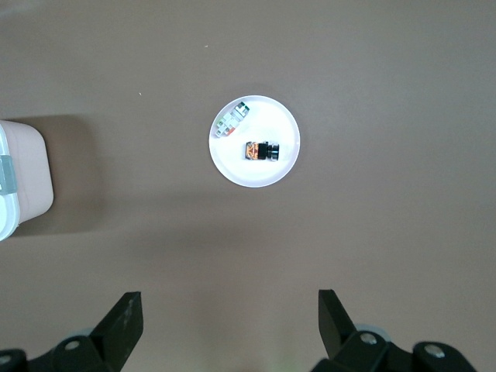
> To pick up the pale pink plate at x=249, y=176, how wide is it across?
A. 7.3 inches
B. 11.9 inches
A. 7.3 inches
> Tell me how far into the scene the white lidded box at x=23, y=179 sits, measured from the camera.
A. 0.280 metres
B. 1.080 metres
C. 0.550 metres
C. 0.550 metres
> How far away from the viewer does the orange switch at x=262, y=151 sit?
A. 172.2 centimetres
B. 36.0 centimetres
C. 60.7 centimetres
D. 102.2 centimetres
C. 60.7 centimetres
